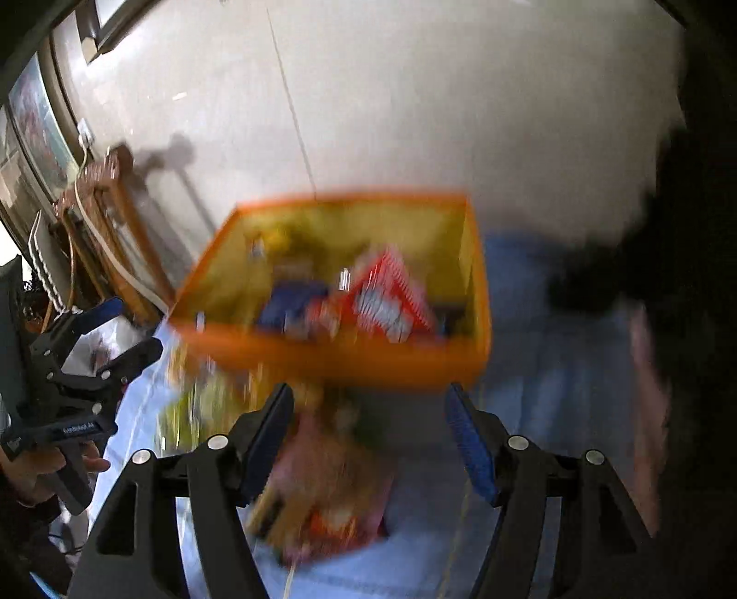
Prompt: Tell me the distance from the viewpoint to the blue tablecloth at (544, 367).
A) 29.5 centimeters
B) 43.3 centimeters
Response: A

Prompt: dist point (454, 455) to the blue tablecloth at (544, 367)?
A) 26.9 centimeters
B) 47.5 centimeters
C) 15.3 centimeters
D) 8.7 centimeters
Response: C

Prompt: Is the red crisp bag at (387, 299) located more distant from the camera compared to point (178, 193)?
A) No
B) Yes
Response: A

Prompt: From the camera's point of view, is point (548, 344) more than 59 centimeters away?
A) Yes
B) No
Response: B

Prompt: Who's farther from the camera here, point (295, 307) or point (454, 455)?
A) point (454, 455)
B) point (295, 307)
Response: B

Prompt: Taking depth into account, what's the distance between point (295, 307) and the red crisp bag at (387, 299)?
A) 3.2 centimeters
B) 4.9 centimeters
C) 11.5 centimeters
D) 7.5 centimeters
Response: C

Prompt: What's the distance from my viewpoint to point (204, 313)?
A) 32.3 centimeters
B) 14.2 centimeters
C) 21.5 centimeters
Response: A

